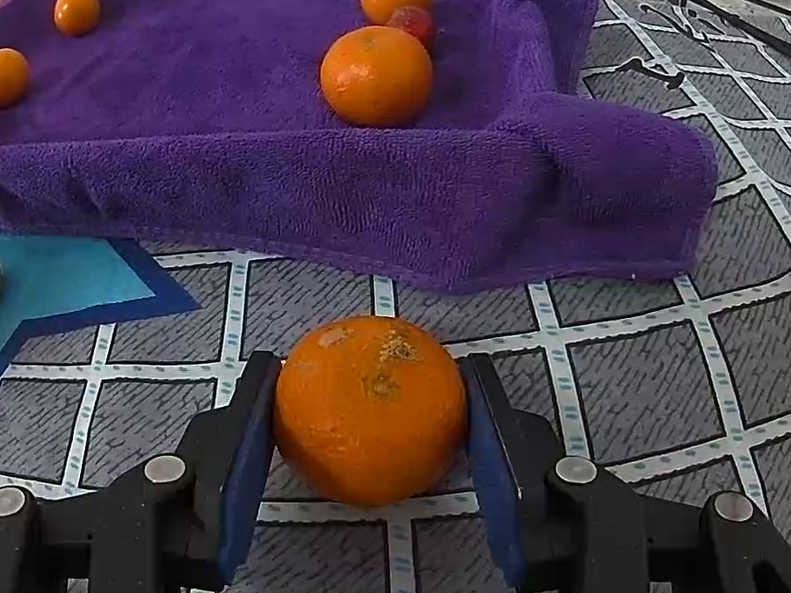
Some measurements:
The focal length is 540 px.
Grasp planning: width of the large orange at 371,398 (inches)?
Around 1.5 in across.
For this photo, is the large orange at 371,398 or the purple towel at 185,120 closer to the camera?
The closer one is the large orange.
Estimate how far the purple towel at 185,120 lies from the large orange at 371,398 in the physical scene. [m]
About 0.156 m.
